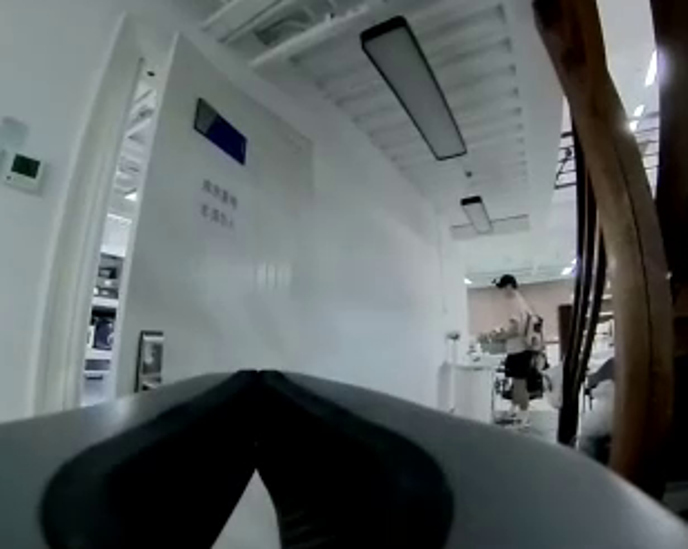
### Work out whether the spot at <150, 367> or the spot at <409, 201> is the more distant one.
Given the spot at <150, 367> and the spot at <409, 201>, the farther one from the lens is the spot at <409, 201>.

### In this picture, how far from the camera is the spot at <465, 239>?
From the viewpoint of this photo, the spot at <465, 239> is 193.1 inches away.

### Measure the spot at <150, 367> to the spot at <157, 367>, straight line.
As the crow flies, the spot at <150, 367> to the spot at <157, 367> is 0.8 inches.

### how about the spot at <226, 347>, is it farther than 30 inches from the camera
yep

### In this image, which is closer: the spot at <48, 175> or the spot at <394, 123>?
Checking the spot at <48, 175> against the spot at <394, 123>, the one with less depth is the spot at <48, 175>.

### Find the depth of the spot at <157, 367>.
Measured from the camera, the spot at <157, 367> is 29.1 inches away.

